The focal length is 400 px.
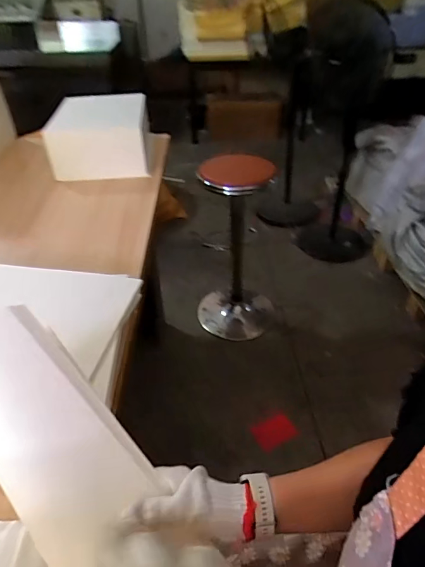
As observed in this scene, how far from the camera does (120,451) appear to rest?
42.8 centimetres

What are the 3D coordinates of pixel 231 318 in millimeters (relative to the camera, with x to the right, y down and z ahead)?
(94, 177, 2006)

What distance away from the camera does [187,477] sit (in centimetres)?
41.9

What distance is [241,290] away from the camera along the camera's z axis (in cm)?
214.4

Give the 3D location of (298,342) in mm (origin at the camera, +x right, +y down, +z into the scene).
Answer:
(430, 291, 1980)

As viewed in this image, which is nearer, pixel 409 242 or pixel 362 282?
pixel 409 242

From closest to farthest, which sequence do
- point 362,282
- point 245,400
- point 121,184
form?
point 121,184 → point 245,400 → point 362,282

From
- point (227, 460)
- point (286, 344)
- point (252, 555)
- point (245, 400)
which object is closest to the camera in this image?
point (252, 555)

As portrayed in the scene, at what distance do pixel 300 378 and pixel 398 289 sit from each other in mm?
967

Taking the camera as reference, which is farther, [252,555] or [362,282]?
[362,282]

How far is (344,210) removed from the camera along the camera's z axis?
274.7 centimetres

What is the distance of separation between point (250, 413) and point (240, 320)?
46.7cm

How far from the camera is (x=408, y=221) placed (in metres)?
1.905

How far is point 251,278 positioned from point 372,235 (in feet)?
3.288

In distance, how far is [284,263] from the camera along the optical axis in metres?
2.410

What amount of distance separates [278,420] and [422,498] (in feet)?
4.857

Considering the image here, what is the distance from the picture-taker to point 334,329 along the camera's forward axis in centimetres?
207.4

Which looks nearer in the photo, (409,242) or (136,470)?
(136,470)

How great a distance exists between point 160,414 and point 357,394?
2.869ft

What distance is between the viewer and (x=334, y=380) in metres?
1.816

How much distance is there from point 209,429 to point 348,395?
0.653 m

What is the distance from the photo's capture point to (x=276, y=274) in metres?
2.273

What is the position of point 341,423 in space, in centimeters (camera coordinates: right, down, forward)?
(54.6, 58.9, 167.8)
